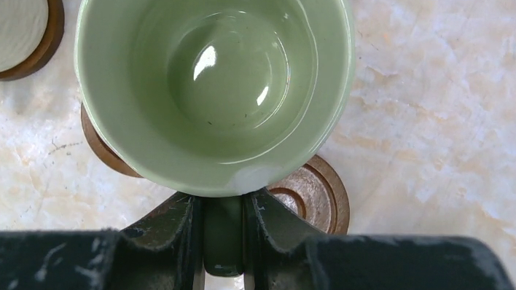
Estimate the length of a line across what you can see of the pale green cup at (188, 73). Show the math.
True size ~ 8.5 cm
Opposite edges: (76, 73), (353, 73)
Apparent size = 353 - 76 = 277 px
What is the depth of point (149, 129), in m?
0.119
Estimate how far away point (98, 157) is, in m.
0.271
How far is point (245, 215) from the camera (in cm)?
9.6
